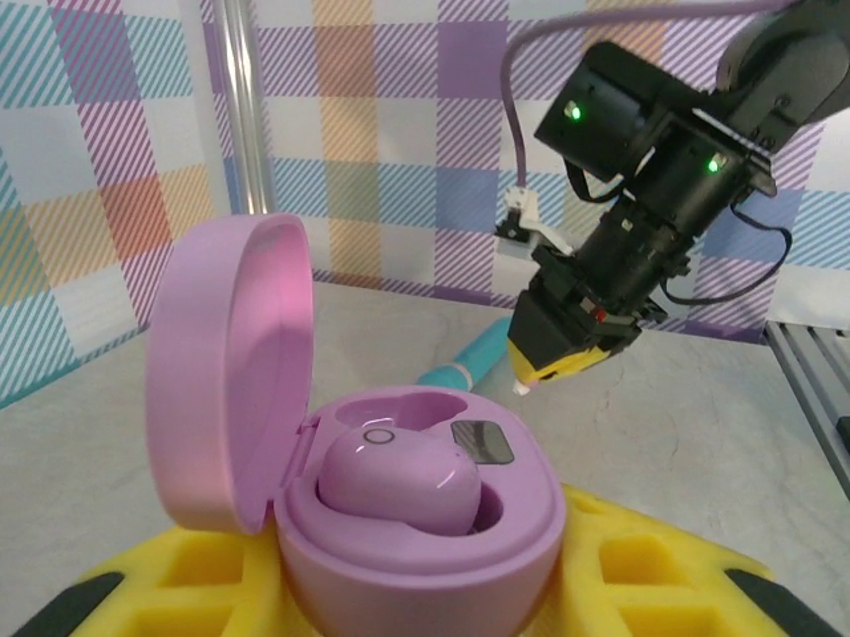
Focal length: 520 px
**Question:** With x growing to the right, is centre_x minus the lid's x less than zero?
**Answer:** No

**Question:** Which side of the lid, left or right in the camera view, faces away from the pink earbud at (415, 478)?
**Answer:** Left

